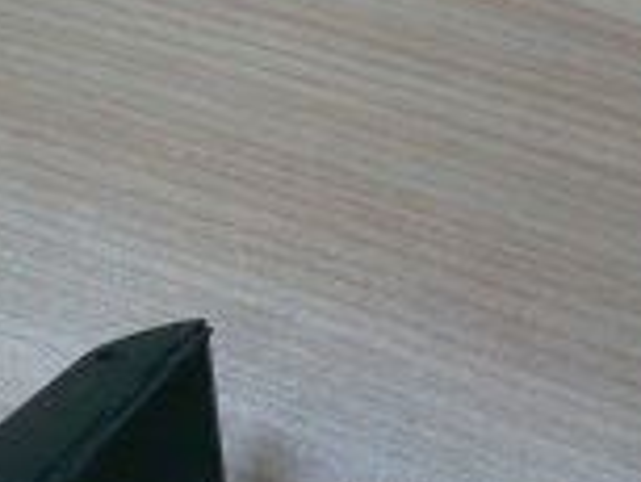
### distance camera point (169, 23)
Close to 14.7 centimetres.

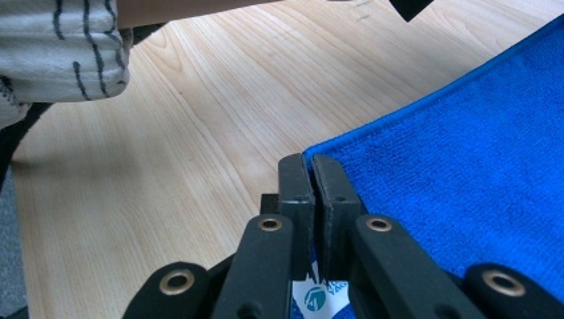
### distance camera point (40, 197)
Close to 17.0 centimetres.

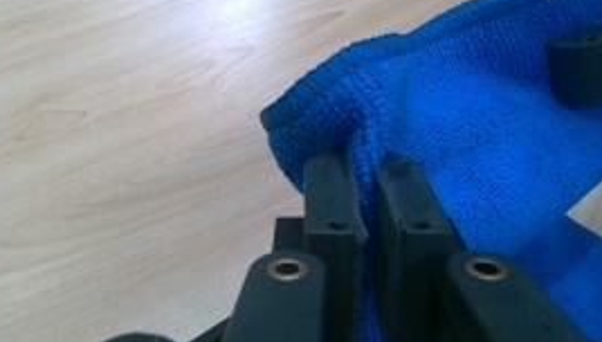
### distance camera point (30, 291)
Close to 18.2 centimetres.

